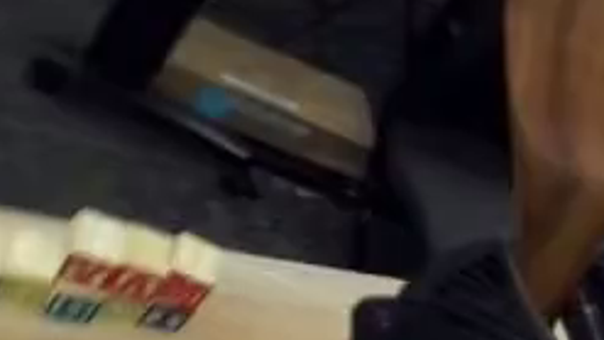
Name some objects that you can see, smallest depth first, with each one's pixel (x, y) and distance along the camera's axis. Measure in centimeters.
1. wooden letter block: [96, 243], 51.0 cm
2. wooden letter block: [145, 260], 52.4 cm
3. wooden letter block: [64, 306], 52.8 cm
4. brown cardboard box: [243, 86], 202.0 cm

